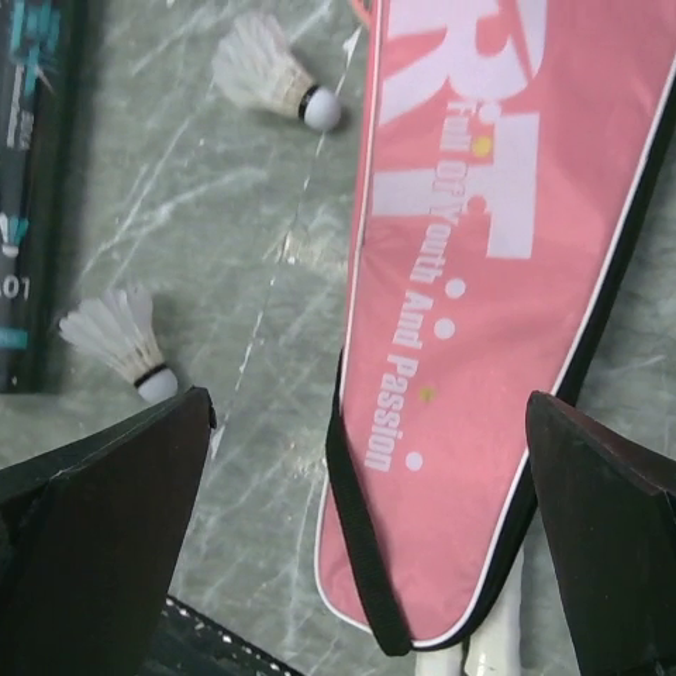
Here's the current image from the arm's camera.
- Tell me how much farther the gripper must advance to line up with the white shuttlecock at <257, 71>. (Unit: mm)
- 289 mm.
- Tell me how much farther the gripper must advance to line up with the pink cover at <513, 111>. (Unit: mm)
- 219 mm.
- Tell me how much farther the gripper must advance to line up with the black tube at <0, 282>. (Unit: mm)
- 207 mm.
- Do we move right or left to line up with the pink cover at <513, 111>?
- Right.
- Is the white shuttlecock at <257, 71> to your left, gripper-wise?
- Yes.
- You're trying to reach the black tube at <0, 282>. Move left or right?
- Left.
